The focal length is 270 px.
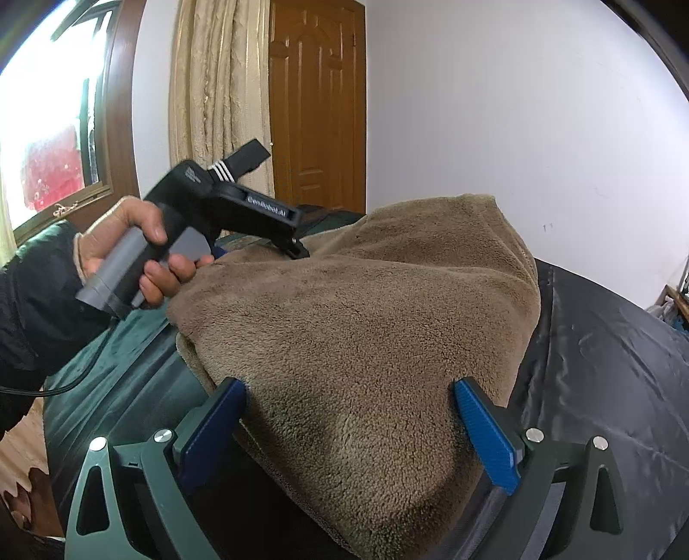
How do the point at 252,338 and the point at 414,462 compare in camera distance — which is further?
the point at 252,338

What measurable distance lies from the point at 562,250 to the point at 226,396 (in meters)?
1.573

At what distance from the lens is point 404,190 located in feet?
5.193

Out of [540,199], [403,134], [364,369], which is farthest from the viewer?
[403,134]

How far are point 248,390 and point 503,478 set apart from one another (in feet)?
0.334

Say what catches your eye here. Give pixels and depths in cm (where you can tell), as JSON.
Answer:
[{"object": "dark shiny cover", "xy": [603, 344]}, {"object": "window", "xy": [47, 116]}, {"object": "beige curtain", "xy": [206, 94], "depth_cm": 61.2}, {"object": "plush tan towel", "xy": [353, 310], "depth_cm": 13.2}, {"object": "wooden door", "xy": [318, 103], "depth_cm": 115.7}, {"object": "black cable", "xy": [66, 388]}]

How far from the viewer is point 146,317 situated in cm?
23.8

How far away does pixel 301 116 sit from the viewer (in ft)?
3.716

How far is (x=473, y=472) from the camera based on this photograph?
0.272 ft

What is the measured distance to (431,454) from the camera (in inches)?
3.26

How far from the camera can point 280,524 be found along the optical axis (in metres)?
0.095

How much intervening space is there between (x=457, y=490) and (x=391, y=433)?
3.7 cm

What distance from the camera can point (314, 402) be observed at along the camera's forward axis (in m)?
0.098

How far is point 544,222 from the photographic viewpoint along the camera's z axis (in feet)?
3.595

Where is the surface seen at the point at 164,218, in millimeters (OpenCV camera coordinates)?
(-145, -64, 164)

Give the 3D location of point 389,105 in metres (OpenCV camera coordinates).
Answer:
(0.240, -1.228, 1.345)

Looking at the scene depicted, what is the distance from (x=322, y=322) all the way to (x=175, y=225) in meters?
0.150

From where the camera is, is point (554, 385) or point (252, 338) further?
point (554, 385)
